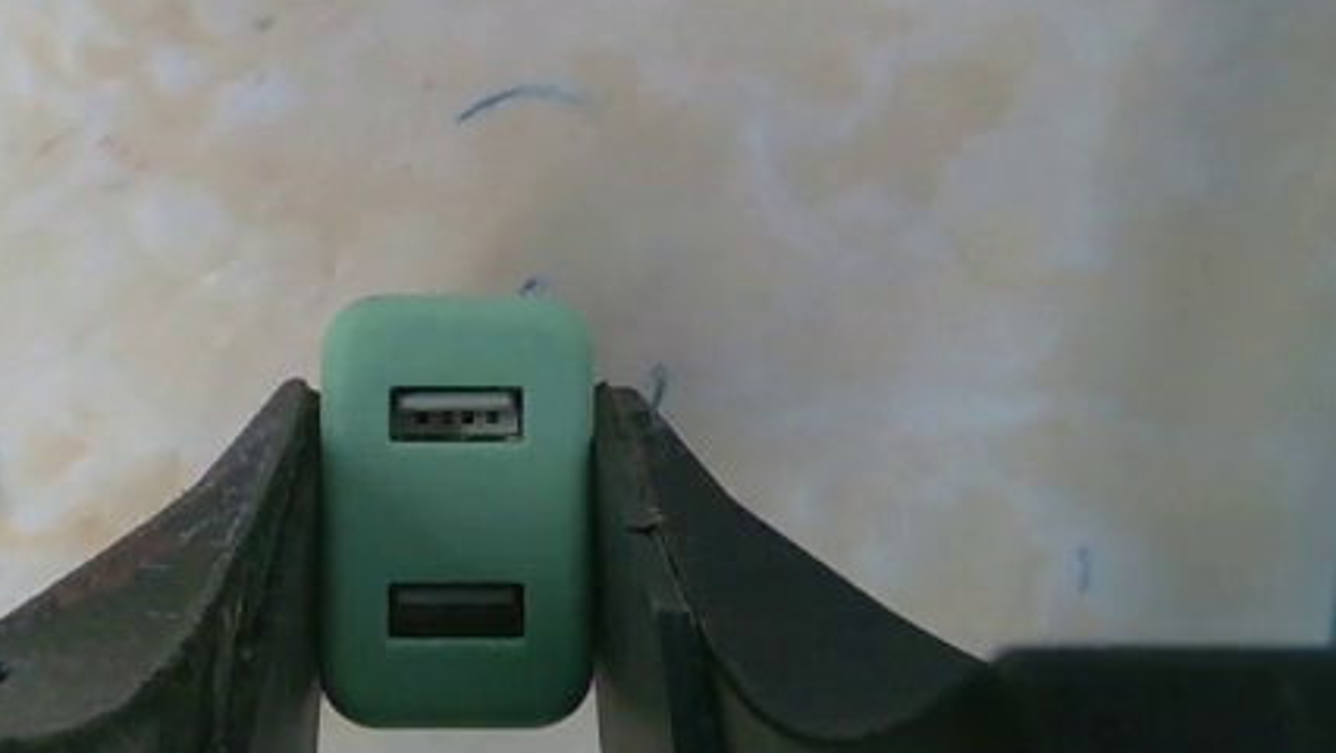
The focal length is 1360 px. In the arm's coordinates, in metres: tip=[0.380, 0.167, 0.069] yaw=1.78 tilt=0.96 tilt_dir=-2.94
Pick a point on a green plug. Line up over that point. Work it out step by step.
Green plug: pixel (459, 374)
Going straight down, the gripper lands at: (476, 406)
Offset right in the picture ≈ -0.001 m
Offset up in the picture ≈ 0.004 m
Picture right, in the arm's axes = (cos(yaw), sin(yaw)) = (cos(1.78), sin(1.78)) = (-0.208, 0.978)
Picture up, in the arm's axes = (-sin(yaw), cos(yaw)) = (-0.978, -0.208)
Move = offset right × picture right + offset up × picture up = -0.001 × (-0.208, 0.978) + 0.004 × (-0.978, -0.208) = (-0.004, -0.002) m
Goal = tip + move = (0.380, 0.167) + (-0.004, -0.002) = (0.376, 0.165) m
Distance to move = √((-0.004)² + (-0.002)²) = 0.004 m
Lined up before moving (within 0.02 m)? 0.004 < 0.02, so yes
